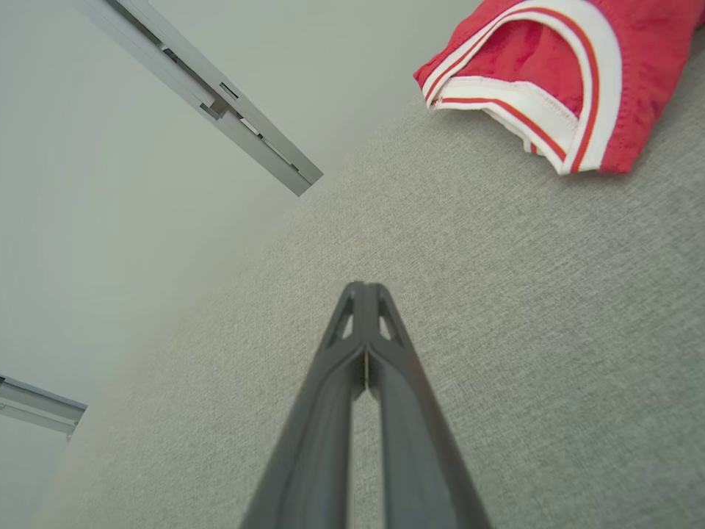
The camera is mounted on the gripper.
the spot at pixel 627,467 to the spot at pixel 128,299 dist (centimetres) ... 98.0
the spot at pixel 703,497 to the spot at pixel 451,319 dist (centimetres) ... 10.7
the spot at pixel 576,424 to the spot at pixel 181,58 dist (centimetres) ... 71.7
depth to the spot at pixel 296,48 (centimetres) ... 60.8
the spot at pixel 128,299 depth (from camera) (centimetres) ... 86.7
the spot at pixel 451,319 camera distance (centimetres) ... 18.4
